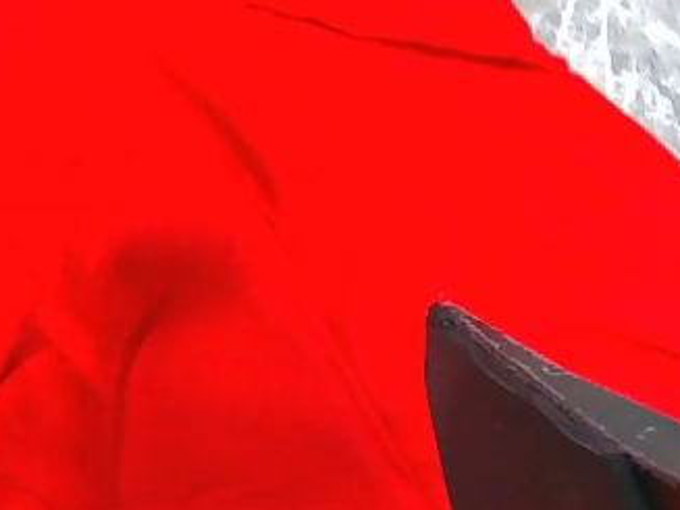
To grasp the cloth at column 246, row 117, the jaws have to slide right.
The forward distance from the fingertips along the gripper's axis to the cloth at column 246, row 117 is 15 centimetres.
